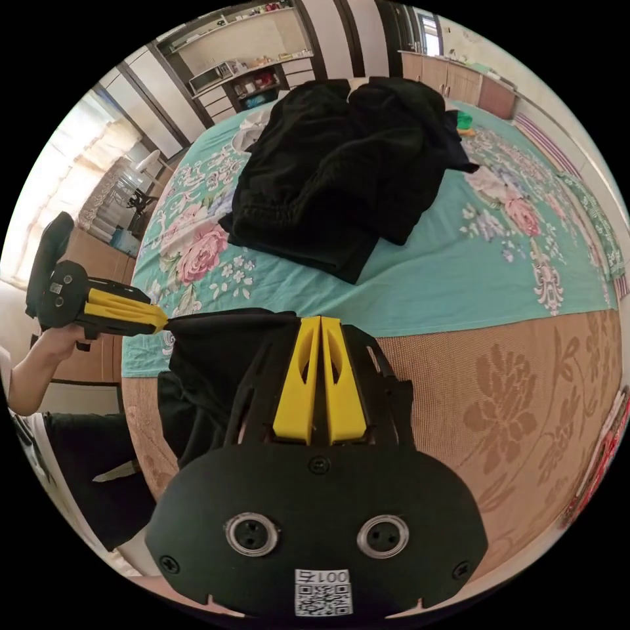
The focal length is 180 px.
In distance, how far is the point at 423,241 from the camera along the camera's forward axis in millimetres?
207

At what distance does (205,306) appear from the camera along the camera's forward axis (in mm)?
242

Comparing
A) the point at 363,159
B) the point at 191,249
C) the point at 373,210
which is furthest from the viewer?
the point at 191,249

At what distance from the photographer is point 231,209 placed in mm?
273

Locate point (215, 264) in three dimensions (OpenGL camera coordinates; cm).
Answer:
(-15.9, 9.0, -25.5)

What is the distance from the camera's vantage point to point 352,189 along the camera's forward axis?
148mm

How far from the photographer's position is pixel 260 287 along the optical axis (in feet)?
0.769

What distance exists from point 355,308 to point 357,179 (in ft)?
0.450

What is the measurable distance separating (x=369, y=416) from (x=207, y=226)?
369 mm

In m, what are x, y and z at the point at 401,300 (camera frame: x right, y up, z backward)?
(0.098, 0.024, -0.200)

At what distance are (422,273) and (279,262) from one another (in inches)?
7.28

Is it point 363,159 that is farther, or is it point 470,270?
point 470,270

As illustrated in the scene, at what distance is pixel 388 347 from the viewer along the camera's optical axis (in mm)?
196

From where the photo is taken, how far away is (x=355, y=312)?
206 millimetres

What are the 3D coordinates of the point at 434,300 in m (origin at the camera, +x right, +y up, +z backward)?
(0.138, 0.025, -0.193)

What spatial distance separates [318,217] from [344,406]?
187 millimetres

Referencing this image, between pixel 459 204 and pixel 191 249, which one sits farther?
pixel 191 249

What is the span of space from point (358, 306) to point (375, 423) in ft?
0.519

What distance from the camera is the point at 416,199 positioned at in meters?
0.199

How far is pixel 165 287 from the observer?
26.6 cm

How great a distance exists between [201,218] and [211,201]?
0.047 m

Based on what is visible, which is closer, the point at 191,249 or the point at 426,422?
the point at 426,422

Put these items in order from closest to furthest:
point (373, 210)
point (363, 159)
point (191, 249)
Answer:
point (363, 159)
point (373, 210)
point (191, 249)
